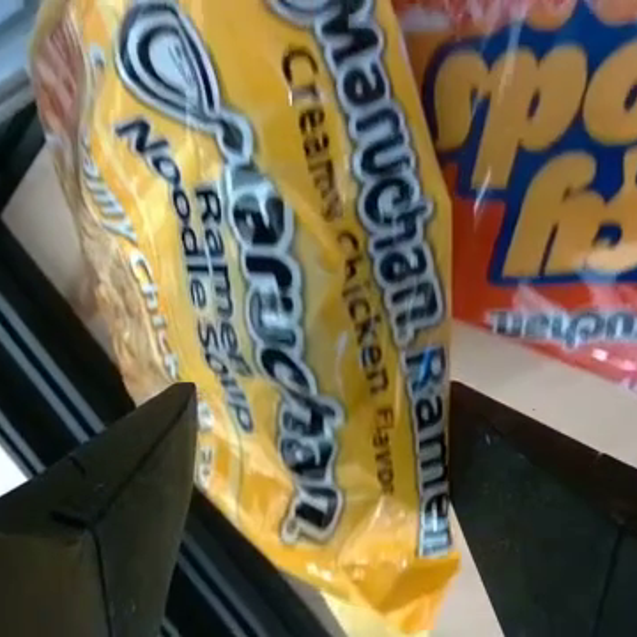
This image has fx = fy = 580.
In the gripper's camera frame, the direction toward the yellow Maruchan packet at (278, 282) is up.
